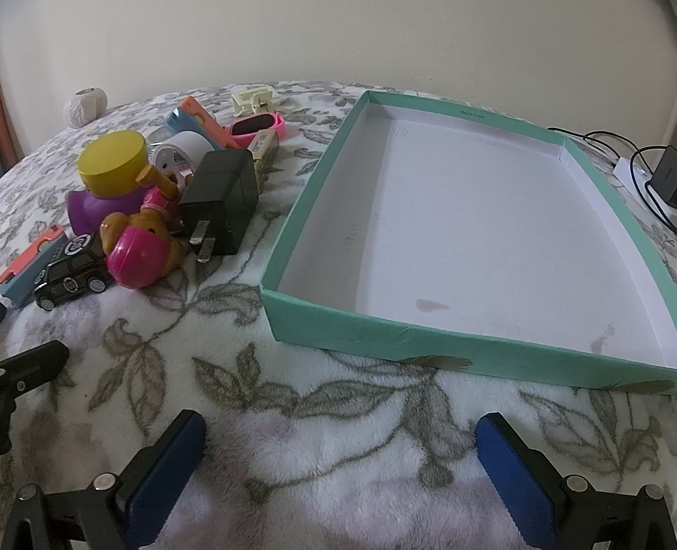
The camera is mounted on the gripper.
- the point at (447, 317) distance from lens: 132 millimetres
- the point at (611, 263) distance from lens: 164 millimetres
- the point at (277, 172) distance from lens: 226 millimetres
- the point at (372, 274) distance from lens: 149 millimetres
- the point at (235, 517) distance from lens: 77 millimetres
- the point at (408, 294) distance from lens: 141 millimetres
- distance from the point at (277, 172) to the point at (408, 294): 142 millimetres
